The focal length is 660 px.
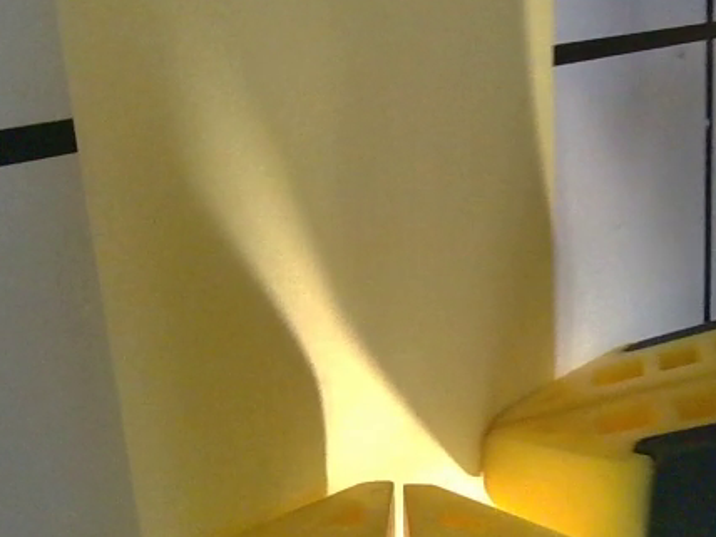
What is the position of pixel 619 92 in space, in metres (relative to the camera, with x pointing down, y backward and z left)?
(-0.038, -0.140, -0.056)

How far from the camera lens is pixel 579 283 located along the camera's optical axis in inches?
5.60

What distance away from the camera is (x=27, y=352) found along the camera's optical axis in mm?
81

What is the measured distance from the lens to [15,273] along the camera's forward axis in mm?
79

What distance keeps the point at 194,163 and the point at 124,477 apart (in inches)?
1.71

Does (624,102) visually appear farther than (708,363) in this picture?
Yes

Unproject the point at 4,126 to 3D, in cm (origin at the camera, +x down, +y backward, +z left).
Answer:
(-1.6, -7.6, 4.0)

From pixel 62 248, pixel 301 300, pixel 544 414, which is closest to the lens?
pixel 62 248

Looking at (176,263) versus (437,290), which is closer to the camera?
(176,263)

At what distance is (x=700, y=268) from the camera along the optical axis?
17.2 centimetres

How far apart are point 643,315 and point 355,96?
0.324ft

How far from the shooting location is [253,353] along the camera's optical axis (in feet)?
0.323

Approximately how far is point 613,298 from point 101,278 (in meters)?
0.113

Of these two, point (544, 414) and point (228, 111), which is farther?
point (544, 414)

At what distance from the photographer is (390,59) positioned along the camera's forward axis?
0.104 m

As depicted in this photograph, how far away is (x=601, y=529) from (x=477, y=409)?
0.033 metres

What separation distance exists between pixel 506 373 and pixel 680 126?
77 millimetres

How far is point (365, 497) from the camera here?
84mm

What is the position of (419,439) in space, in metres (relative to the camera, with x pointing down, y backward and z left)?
(0.031, -0.121, -0.011)

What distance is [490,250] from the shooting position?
0.124 meters

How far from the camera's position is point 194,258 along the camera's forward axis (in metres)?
0.091

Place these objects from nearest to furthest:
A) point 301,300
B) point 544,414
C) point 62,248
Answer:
point 62,248 → point 301,300 → point 544,414
